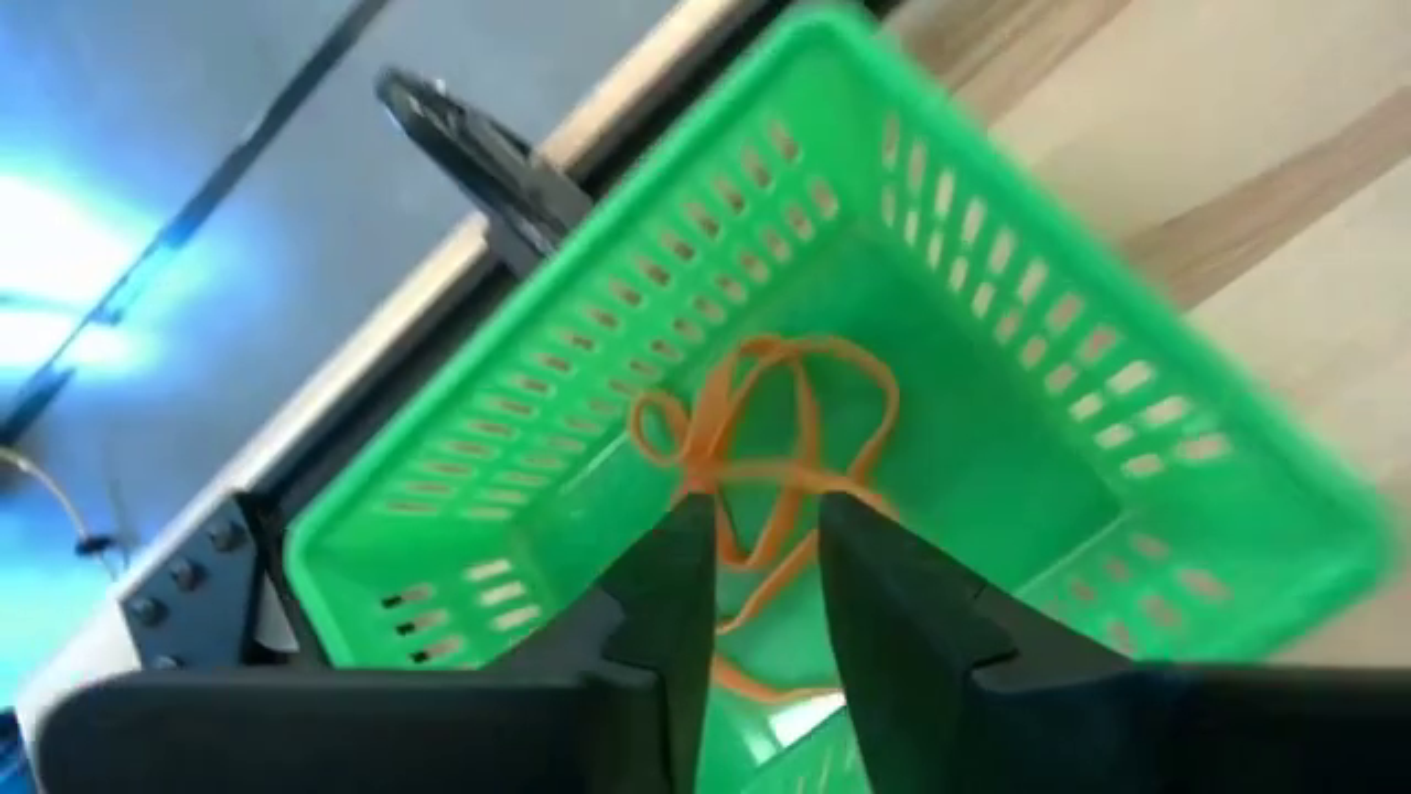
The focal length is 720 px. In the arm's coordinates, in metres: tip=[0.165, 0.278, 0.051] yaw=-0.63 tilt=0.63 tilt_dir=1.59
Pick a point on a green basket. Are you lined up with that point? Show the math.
Green basket: pixel (927, 420)
Spot straight below the gripper: (855, 519)
Gap right in the picture: about 0.016 m
Gap up in the picture: about 0.022 m
Picture right, in the arm's axes = (cos(yaw), sin(yaw)) = (cos(-0.63), sin(-0.63)) = (0.808, -0.589)
Picture up, in the arm's axes = (-sin(yaw), cos(yaw)) = (0.589, 0.808)
Move = gap right * picture right + gap up * picture up = 0.016 * (0.808, -0.589) + 0.022 * (0.589, 0.808) = (0.026, 0.008) m
New position = tip + move = (0.165, 0.278) + (0.026, 0.008) = (0.191, 0.286) m
Distance to move = sqrt(0.026^2 + 0.008^2) = 0.027 m
Lined up (within 0.02 m)? 0.027 >= 0.02, so no
